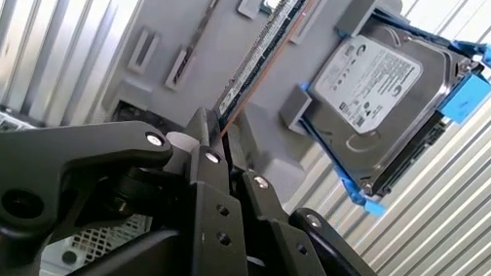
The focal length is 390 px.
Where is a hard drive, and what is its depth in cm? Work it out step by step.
Pixel: (379, 90)
Edge pixels: (337, 160), (425, 40)
Span in the image = sqrt((425 - 337)^2 + (160 - 40)^2) = 149 px
True span: about 9.9 cm
Depth = focal length * true span / span in the image = 390 * 9.9 / 149 = 25.9 cm
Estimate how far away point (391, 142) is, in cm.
24.6
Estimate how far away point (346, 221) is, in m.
0.458
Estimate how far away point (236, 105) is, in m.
0.143
